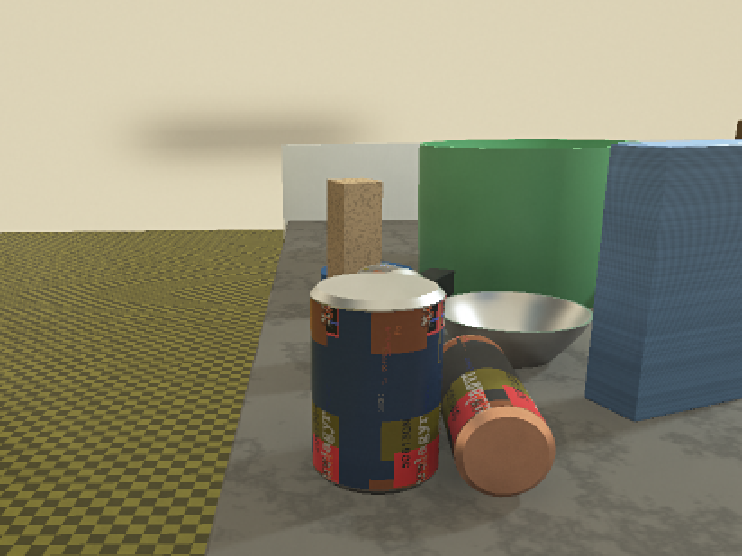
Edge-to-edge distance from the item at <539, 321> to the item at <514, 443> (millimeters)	50 millimetres
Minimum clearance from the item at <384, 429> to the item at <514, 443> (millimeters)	4 millimetres
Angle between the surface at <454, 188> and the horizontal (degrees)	90 deg
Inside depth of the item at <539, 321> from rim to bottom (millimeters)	34 millimetres
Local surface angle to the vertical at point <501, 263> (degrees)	3 deg
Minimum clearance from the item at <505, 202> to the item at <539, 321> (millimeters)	81 millimetres
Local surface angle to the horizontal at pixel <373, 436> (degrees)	90 deg
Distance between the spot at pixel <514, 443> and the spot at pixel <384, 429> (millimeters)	68 millimetres
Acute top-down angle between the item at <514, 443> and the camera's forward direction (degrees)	1 deg
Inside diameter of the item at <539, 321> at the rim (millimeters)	125 millimetres
